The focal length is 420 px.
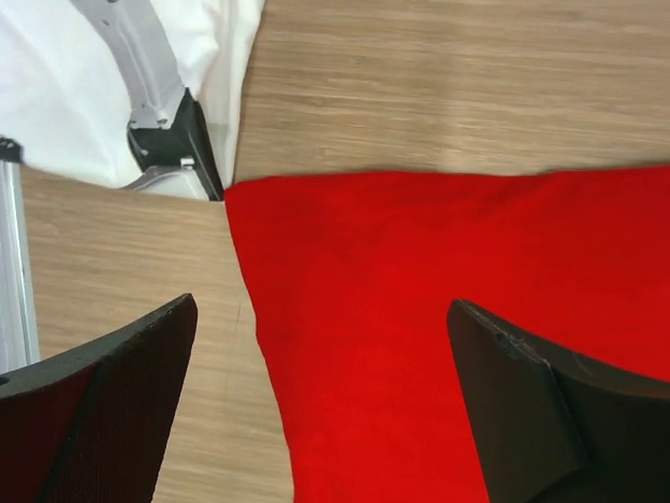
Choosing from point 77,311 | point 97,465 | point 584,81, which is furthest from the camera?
point 77,311

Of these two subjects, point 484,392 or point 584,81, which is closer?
point 484,392

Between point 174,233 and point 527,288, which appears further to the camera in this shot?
point 174,233

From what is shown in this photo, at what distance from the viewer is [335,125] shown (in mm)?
291

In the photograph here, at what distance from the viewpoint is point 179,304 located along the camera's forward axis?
13.5 cm

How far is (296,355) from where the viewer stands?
336mm

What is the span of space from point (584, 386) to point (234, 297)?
11.28 inches

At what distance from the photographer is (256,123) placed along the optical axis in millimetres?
297

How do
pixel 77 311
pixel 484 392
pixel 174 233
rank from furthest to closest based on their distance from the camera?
pixel 77 311 → pixel 174 233 → pixel 484 392

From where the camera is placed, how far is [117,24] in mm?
259

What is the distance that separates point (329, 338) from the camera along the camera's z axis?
0.329 metres

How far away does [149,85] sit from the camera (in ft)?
0.872

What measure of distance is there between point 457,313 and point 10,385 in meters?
0.119

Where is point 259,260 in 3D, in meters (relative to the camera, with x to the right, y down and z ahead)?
(-0.057, 0.007, 0.319)

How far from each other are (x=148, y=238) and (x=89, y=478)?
0.888ft

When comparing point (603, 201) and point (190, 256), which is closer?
point (603, 201)

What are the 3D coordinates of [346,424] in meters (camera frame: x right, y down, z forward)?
(0.009, 0.142, 0.346)

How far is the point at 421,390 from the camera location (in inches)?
13.04

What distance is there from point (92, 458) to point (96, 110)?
256 mm

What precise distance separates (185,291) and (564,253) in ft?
0.933

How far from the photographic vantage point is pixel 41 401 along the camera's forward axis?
68 mm

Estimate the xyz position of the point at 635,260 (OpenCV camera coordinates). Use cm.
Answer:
(20.7, 0.6, 28.8)

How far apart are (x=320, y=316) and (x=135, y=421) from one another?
0.748 feet
